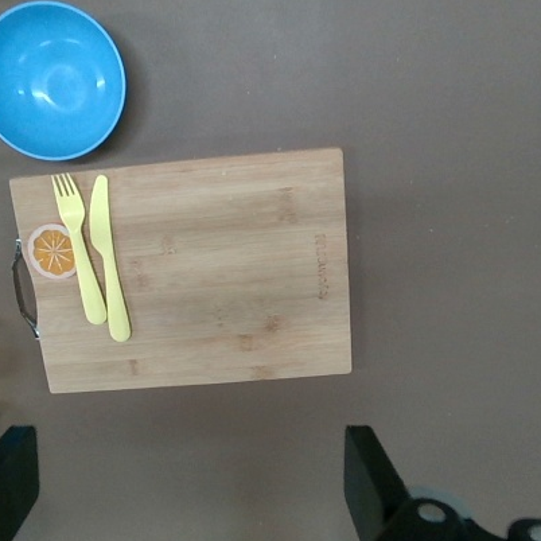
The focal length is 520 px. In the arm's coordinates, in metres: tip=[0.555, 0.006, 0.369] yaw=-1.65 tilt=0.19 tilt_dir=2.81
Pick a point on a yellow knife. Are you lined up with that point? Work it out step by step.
Yellow knife: at (100, 207)
Spot straight below the gripper: (231, 204)
Gap right in the image: about -0.130 m
Gap up in the image: about 0.000 m
Image right, in the arm's axes = (cos(yaw), sin(yaw)) = (cos(-1.65), sin(-1.65)) = (-0.079, -0.997)
Image up, in the arm's axes = (-sin(yaw), cos(yaw)) = (0.997, -0.079)
Move = gap right * image right + gap up * image up = -0.130 * (-0.079, -0.997) + 0.000 * (0.997, -0.079) = (0.010, 0.130) m
New position = tip + move = (0.555, 0.006) + (0.010, 0.130) = (0.565, 0.136) m
Length of the move = sqrt(0.010^2 + 0.130^2) = 0.130 m
Lined up (within 0.02 m)? 0.130 >= 0.02, so no
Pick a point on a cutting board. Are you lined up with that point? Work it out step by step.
Cutting board: at (230, 244)
Spot straight below the gripper: (231, 204)
Gap right in the image: about -0.002 m
Gap up in the image: about -0.040 m
Image right, in the arm's axes = (cos(yaw), sin(yaw)) = (cos(-1.65), sin(-1.65)) = (-0.079, -0.997)
Image up, in the arm's axes = (-sin(yaw), cos(yaw)) = (0.997, -0.079)
Move = gap right * image right + gap up * image up = -0.002 * (-0.079, -0.997) + (-0.040) * (0.997, -0.079) = (-0.040, 0.005) m
New position = tip + move = (0.555, 0.006) + (-0.040, 0.005) = (0.515, 0.011) m
Length of the move = sqrt((-0.040)^2 + 0.005^2) = 0.040 m
Lined up (within 0.02 m)? 0.040 >= 0.02, so no
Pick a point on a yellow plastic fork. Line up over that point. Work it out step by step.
Yellow plastic fork: at (73, 213)
Spot straight below the gripper: (231, 204)
Gap right in the image: about -0.157 m
Gap up in the image: about -0.005 m
Image right, in the arm's axes = (cos(yaw), sin(yaw)) = (cos(-1.65), sin(-1.65)) = (-0.079, -0.997)
Image up, in the arm's axes = (-sin(yaw), cos(yaw)) = (0.997, -0.079)
Move = gap right * image right + gap up * image up = -0.157 * (-0.079, -0.997) + (-0.005) * (0.997, -0.079) = (0.007, 0.157) m
New position = tip + move = (0.555, 0.006) + (0.007, 0.157) = (0.562, 0.163) m
Length of the move = sqrt(0.007^2 + 0.157^2) = 0.157 m
Lined up already (within 0.02 m)? 0.157 >= 0.02, so no
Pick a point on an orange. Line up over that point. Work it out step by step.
Orange: at (51, 255)
Spot straight below the gripper: (231, 204)
Gap right in the image: about -0.184 m
Gap up in the image: about -0.049 m
Image right, in the arm's axes = (cos(yaw), sin(yaw)) = (cos(-1.65), sin(-1.65)) = (-0.079, -0.997)
Image up, in the arm's axes = (-sin(yaw), cos(yaw)) = (0.997, -0.079)
Move = gap right * image right + gap up * image up = -0.184 * (-0.079, -0.997) + (-0.049) * (0.997, -0.079) = (-0.034, 0.187) m
New position = tip + move = (0.555, 0.006) + (-0.034, 0.187) = (0.521, 0.193) m
Length of the move = sqrt((-0.034)^2 + 0.187^2) = 0.190 m
Lined up already (within 0.02 m)? 0.190 >= 0.02, so no
